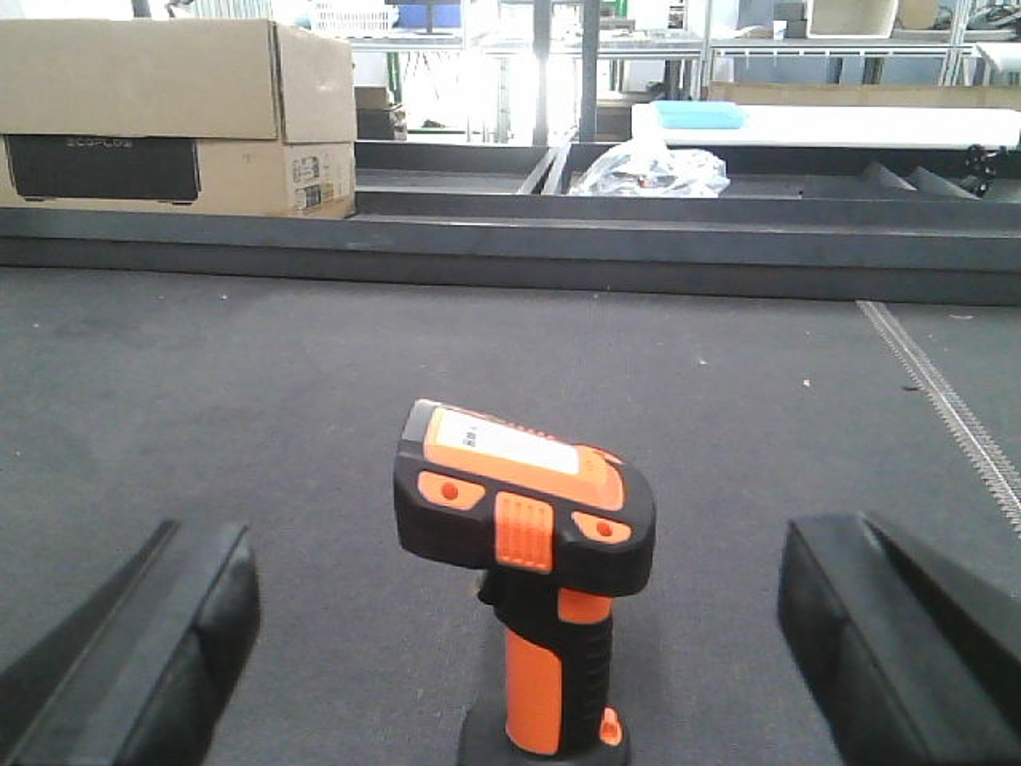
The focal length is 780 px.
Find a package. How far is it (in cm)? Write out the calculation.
Position in the image: (635, 168)
Edge pixels: (591, 167), (725, 169)
Apparent size = √((725 − 591)² + (169 − 167)²) = 134 px
Actual size ≈ 27.6 cm
Depth = focal length × actual size ÷ apparent size = 780 × 27.6 ÷ 134 = 160.7 cm
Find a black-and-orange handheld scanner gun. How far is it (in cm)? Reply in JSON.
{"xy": [508, 501], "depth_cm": 28.2}
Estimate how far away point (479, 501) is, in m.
0.280
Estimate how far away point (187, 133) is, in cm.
95.2
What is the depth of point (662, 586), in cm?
48.7
